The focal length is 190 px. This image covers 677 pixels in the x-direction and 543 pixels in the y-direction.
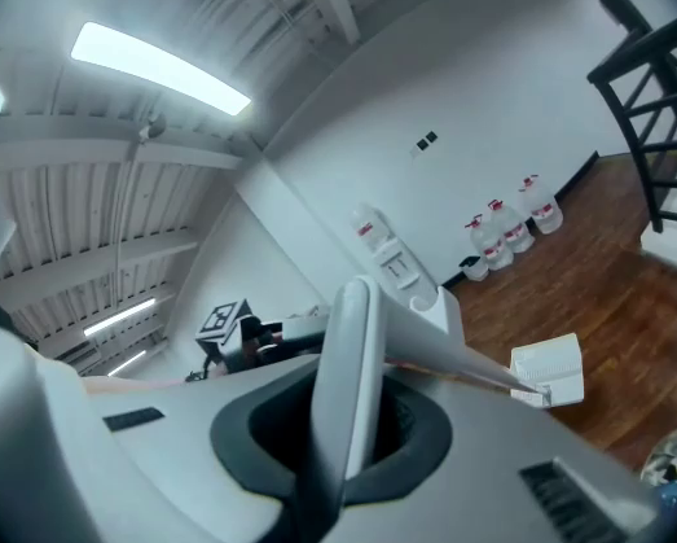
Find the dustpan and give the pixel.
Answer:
[432, 346]

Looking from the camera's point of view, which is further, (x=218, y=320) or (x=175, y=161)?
(x=175, y=161)

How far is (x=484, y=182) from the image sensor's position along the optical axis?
1518 mm

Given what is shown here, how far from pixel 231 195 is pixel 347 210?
1624 millimetres

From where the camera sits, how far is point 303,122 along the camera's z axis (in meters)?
1.792

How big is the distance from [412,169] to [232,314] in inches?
78.50

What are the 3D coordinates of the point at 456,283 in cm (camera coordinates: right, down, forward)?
(126.1, 13.7, 190.9)

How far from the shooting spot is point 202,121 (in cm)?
137.4

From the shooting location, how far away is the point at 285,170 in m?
2.029

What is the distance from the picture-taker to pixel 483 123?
132.0 cm

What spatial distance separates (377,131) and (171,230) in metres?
3.092

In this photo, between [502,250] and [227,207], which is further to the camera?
[227,207]

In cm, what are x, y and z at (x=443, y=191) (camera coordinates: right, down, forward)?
(102.8, -77.3, 167.5)

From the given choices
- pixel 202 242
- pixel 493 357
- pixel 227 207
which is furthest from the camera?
pixel 202 242

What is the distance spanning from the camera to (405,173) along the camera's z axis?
1722 mm

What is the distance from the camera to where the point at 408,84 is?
139.5 cm

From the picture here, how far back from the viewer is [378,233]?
5.859 ft

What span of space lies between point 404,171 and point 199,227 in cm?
299.6
